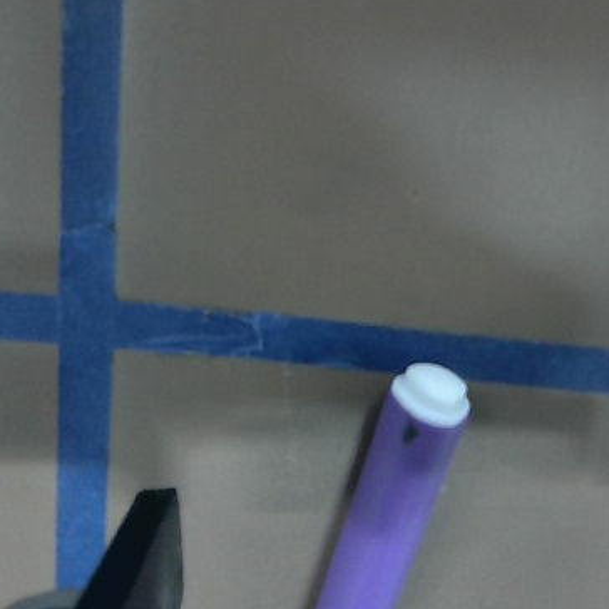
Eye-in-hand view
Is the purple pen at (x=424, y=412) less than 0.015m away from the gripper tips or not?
no
